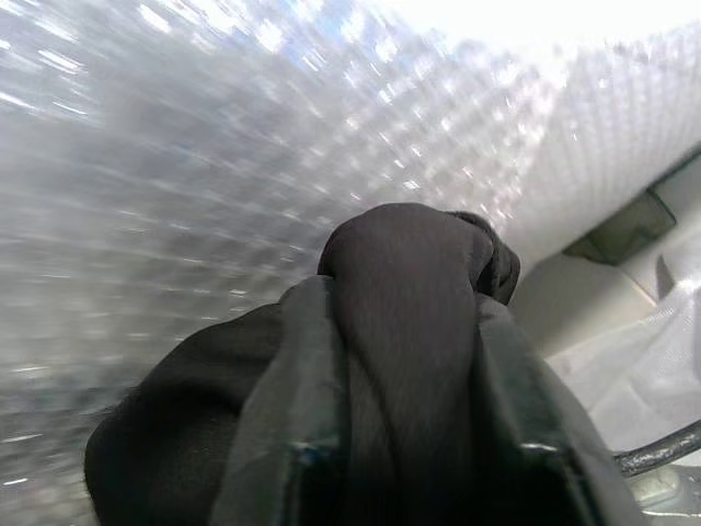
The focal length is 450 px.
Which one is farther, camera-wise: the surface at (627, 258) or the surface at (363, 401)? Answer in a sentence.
I'd go with the surface at (627, 258).
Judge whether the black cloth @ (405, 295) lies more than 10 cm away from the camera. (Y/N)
N
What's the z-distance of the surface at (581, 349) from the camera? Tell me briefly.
48.3 cm or so.
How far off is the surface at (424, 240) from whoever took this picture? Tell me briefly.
Maybe 8.3 cm.
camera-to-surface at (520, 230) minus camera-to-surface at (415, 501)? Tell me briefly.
19.2 cm farther.
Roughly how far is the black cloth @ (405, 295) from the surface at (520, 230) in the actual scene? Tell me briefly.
Around 20.1 cm, point to point.
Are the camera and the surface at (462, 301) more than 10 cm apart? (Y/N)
N
